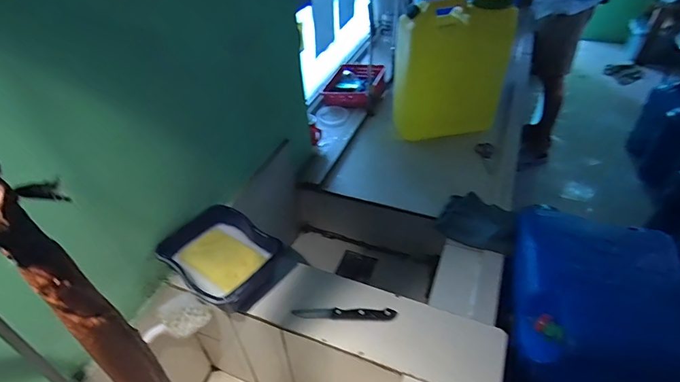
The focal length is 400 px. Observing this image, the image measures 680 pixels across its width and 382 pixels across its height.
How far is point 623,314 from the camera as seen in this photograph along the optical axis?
0.738 m

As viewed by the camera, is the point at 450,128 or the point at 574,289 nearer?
the point at 574,289

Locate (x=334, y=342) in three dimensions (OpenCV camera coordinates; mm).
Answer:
(-10, 256, 669)

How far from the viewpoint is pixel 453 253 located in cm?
103.7

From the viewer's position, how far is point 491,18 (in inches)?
46.38

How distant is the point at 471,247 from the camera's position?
101.5 centimetres

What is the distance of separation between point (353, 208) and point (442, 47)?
567mm

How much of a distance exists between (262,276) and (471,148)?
0.887 meters

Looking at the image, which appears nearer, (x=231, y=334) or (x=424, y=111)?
(x=231, y=334)

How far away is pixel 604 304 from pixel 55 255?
0.849 m

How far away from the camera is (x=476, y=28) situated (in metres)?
1.202

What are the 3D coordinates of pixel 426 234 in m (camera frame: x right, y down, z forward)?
(0.252, 0.128, 1.171)

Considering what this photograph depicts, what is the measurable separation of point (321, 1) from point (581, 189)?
6.445 ft

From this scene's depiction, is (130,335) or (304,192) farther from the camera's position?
(304,192)

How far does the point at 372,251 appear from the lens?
1294 mm

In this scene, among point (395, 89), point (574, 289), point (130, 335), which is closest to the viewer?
point (130, 335)

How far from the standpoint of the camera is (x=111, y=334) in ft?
1.167

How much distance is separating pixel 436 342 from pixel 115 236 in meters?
0.568

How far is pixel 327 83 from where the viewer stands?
64.23 inches

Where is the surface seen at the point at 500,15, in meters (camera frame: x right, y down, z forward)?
(0.464, -0.505, 1.174)

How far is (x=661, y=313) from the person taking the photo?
2.425 feet

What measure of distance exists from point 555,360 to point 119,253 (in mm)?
804

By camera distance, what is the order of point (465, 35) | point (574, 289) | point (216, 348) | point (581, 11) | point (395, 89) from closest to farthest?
point (574, 289)
point (216, 348)
point (465, 35)
point (395, 89)
point (581, 11)
